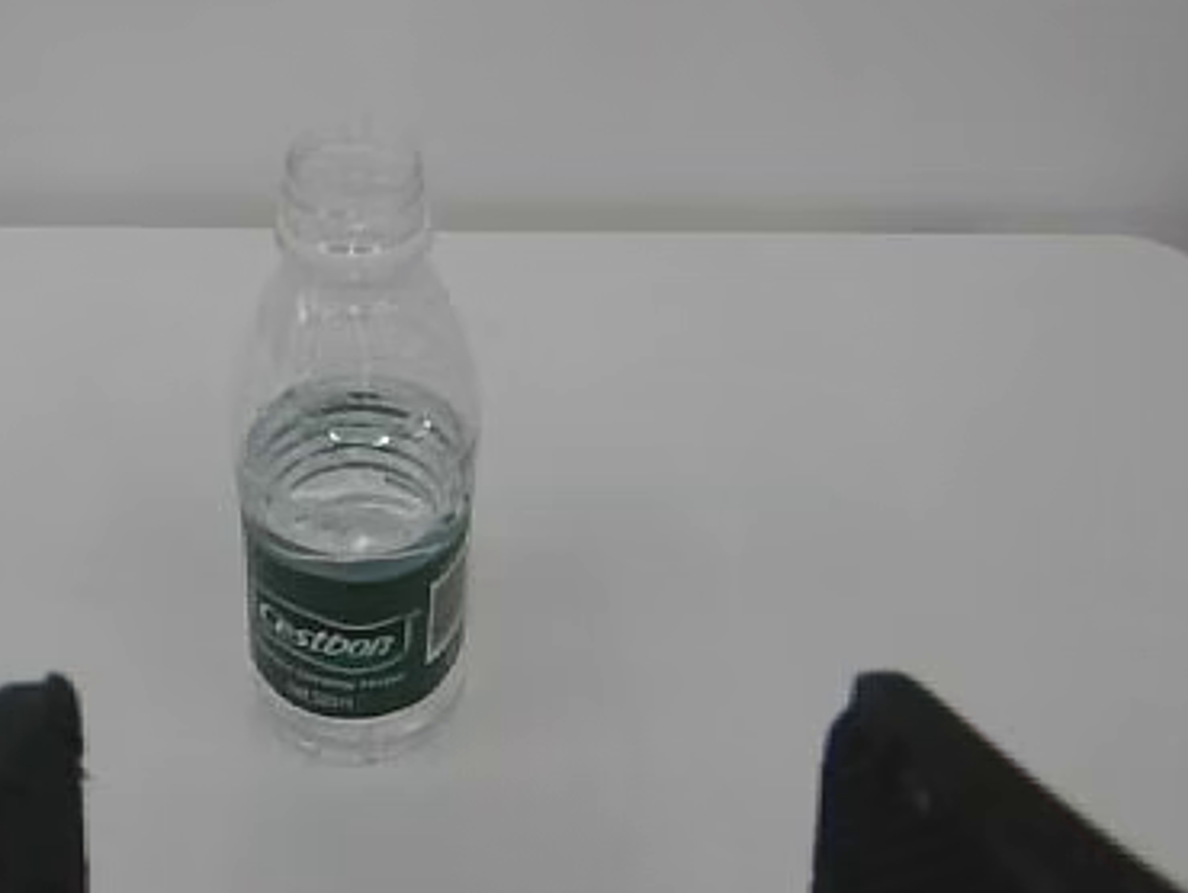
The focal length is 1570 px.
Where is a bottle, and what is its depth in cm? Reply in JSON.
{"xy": [358, 496], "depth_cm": 36.9}
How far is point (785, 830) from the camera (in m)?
0.419
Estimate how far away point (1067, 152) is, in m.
0.618
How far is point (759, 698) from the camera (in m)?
0.452
